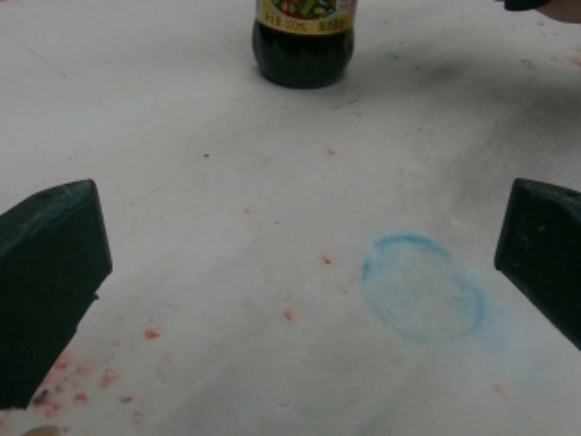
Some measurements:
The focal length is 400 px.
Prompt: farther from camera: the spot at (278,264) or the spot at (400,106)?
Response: The spot at (400,106).

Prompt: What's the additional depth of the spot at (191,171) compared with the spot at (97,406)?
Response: 3.8 inches.

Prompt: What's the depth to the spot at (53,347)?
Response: 2.6 inches.

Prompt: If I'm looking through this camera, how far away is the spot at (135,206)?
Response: 8.2 inches.

